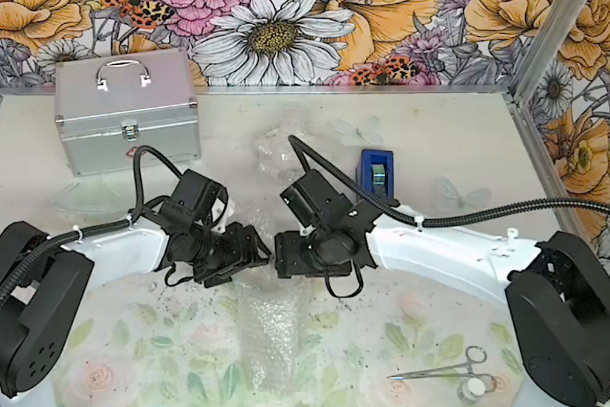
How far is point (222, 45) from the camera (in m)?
1.184
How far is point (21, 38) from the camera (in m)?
1.170
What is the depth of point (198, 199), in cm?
77.4
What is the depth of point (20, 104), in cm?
123.5
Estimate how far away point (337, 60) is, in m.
1.226
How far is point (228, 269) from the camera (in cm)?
83.4
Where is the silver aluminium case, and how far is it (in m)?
(106, 108), 0.998 m
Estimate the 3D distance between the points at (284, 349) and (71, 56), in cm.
75.6
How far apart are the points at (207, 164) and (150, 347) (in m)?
0.370
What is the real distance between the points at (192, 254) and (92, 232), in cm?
22.4
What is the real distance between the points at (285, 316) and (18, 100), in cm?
76.9
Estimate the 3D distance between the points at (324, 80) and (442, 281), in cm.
74.5
